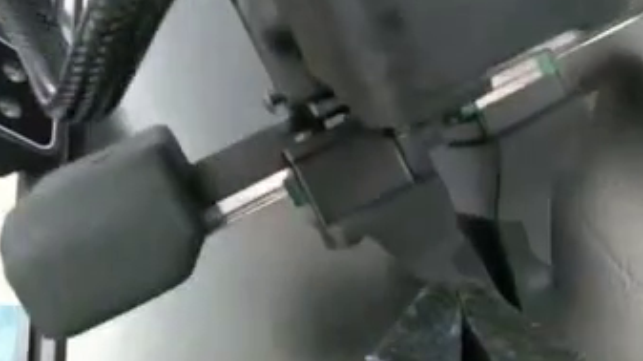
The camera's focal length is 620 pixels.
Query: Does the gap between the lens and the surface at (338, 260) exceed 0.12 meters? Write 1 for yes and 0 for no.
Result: 1
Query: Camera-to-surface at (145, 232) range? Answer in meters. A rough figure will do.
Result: The surface at (145, 232) appears at a camera distance of 0.12 meters.
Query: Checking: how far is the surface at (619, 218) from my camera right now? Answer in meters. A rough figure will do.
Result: The distance between the camera and the surface at (619, 218) comes out to 0.18 meters.
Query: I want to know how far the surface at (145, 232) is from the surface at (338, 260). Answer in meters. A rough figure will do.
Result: The direct distance between the surface at (145, 232) and the surface at (338, 260) works out to 0.11 meters.
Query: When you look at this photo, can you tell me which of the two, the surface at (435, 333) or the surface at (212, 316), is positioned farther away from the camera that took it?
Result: Out of the surface at (435, 333) and the surface at (212, 316), the one further from the camera is the surface at (212, 316).
